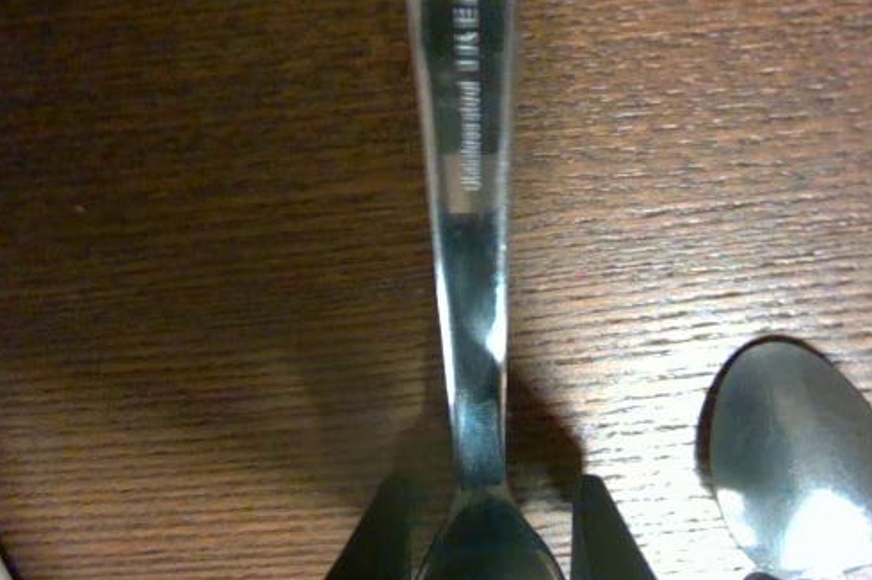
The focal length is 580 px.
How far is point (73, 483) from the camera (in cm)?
9.5
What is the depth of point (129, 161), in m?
0.08
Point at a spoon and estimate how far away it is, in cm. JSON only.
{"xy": [803, 456], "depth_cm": 8.9}
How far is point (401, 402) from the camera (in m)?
0.09
